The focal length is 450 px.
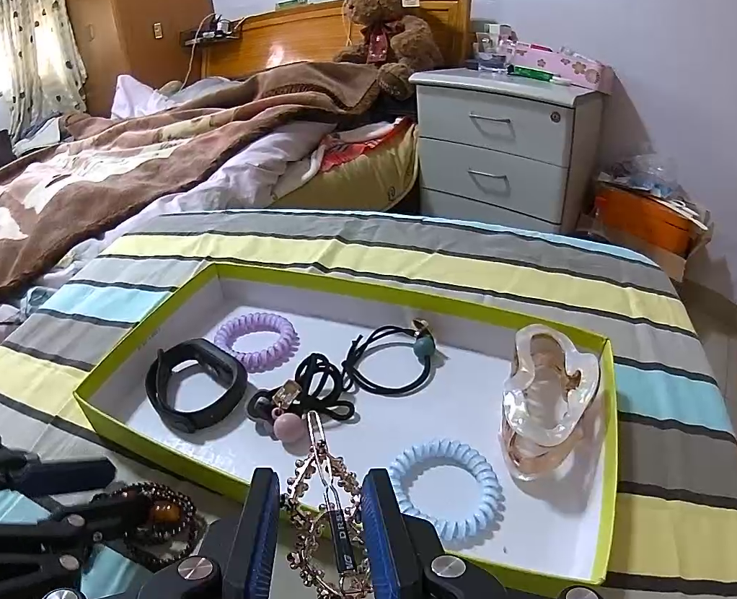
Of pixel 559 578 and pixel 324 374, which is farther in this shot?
pixel 324 374

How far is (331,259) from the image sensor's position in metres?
0.38

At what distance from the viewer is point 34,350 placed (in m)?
0.29

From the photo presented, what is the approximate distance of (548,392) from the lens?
19.8 cm

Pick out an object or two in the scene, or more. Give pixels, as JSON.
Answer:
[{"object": "gold jewelled hair clip", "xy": [331, 530]}, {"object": "bracelet", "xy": [169, 523]}]

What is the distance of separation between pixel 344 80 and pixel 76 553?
49.63 inches

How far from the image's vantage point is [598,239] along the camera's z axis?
101.2 cm

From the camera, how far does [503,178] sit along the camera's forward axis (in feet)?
3.28

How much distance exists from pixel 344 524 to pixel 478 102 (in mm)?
1011

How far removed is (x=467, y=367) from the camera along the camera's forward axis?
260mm

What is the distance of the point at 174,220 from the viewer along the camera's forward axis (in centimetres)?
48.3

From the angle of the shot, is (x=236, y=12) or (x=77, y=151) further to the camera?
(x=236, y=12)

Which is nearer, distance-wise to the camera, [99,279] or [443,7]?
[99,279]

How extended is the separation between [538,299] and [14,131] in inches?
111.62

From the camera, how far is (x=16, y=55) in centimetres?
167.2

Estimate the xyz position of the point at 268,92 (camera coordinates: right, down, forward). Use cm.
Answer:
(-26.9, -61.4, 117.5)

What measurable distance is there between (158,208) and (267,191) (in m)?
0.23

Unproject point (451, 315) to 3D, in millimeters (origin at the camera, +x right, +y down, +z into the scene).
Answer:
(51, 9, 269)
